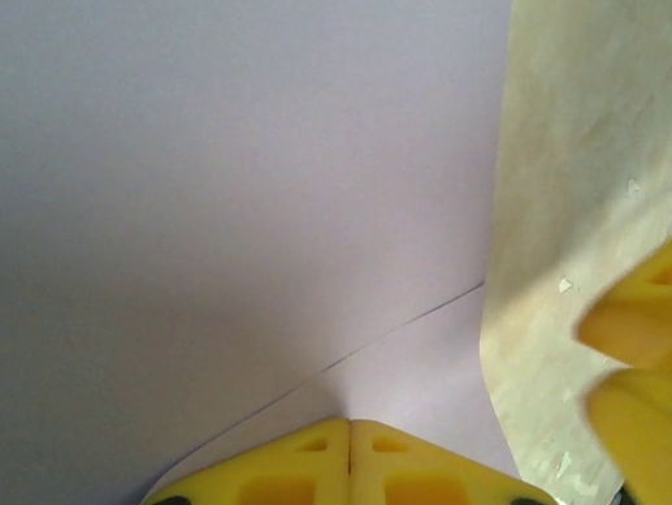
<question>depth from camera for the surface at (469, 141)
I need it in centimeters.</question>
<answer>9.9 cm</answer>
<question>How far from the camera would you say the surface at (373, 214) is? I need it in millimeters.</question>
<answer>85 mm</answer>
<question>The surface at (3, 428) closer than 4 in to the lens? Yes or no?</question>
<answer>yes</answer>
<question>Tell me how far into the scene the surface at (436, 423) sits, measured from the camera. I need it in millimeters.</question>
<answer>120 mm</answer>
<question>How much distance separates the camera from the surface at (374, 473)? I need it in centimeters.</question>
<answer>7.0 cm</answer>
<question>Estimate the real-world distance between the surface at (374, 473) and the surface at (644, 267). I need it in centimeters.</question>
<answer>6.9 cm</answer>
